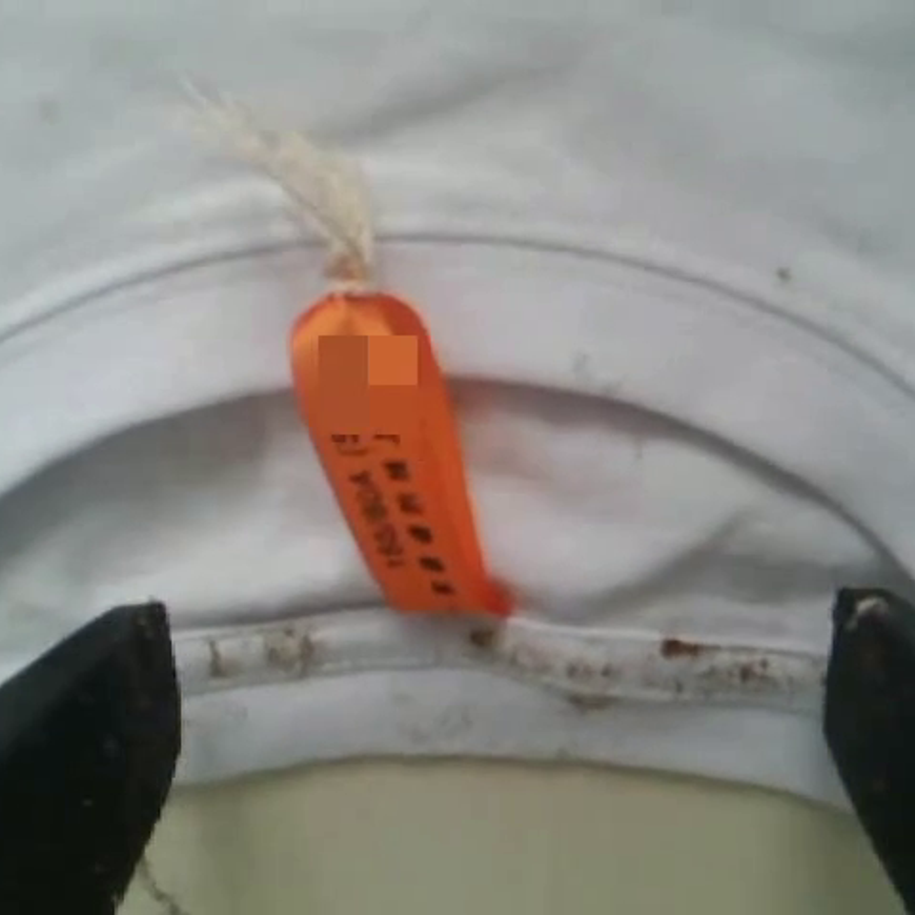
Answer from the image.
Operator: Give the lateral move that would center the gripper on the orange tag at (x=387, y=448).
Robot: 1.3 cm left.
